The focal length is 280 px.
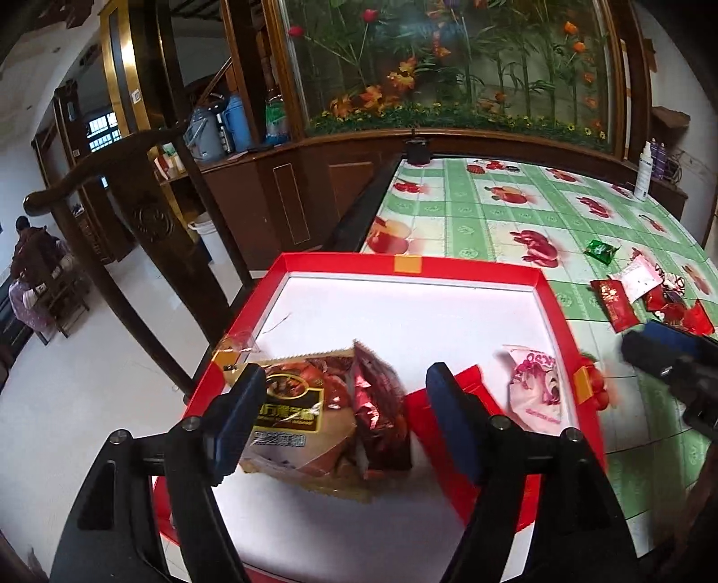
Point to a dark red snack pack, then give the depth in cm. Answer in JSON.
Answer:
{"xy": [382, 413], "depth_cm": 12.4}

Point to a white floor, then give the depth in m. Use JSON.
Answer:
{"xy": [120, 358], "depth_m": 1.314}

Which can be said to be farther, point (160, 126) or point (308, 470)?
point (160, 126)

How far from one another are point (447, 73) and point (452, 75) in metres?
0.03

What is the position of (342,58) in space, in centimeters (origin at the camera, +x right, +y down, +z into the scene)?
(-1.3, -115.2, 98.5)

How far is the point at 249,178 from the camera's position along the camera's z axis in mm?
1299

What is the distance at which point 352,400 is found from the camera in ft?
0.42

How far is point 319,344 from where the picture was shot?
0.21 metres

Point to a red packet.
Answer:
(615, 303)

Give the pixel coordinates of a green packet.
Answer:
(601, 249)

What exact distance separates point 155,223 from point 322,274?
0.42 meters

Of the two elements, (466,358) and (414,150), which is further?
(414,150)

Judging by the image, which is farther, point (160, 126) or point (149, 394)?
point (160, 126)

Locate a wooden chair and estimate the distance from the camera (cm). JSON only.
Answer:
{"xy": [148, 215], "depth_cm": 43.1}

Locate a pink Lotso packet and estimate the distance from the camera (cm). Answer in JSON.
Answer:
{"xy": [536, 388], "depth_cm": 13.6}

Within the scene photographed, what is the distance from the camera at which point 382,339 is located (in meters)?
0.21

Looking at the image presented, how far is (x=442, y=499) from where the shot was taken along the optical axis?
11.2 centimetres

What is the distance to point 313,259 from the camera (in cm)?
26.8

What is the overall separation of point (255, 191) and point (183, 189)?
28.34 inches

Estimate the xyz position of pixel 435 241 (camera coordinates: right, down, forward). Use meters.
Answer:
(0.112, -0.066, 0.328)

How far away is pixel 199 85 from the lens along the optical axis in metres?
1.43

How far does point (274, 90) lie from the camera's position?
3.959ft

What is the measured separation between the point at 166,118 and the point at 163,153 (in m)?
0.32
